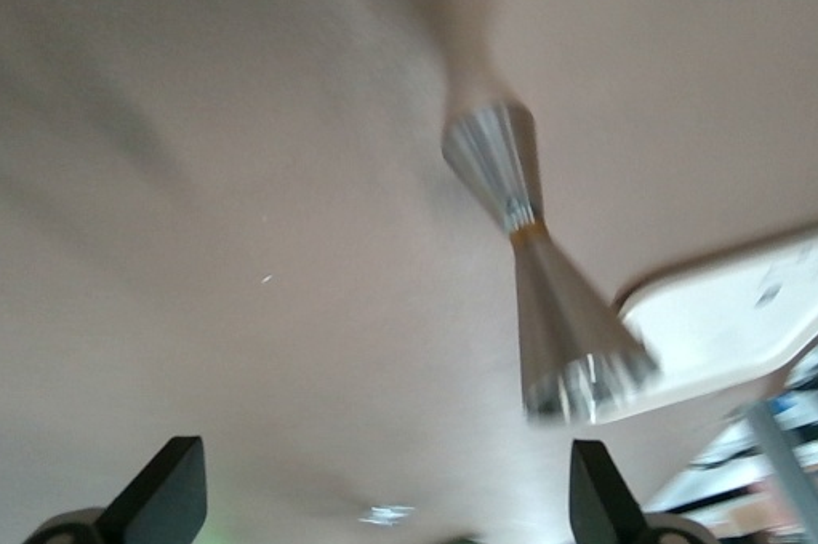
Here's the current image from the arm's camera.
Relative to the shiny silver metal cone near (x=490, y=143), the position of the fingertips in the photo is lower.
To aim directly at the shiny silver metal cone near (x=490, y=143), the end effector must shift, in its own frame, up.
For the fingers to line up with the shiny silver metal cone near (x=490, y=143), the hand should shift 4 cm to the right.
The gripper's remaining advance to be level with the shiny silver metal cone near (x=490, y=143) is 10 cm.
